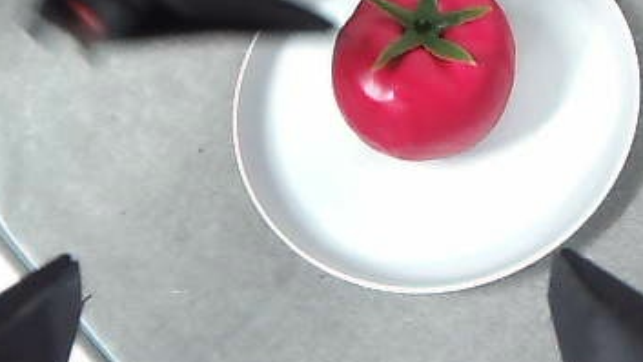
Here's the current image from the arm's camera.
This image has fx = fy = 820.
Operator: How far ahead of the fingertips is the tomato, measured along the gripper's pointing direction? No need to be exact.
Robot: about 8 inches
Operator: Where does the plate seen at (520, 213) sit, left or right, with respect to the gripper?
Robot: right
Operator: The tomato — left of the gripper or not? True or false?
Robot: false
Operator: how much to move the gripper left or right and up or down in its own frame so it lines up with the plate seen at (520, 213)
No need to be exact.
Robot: right by 3 inches, down by 4 inches
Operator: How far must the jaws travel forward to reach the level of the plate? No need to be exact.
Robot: about 8 inches
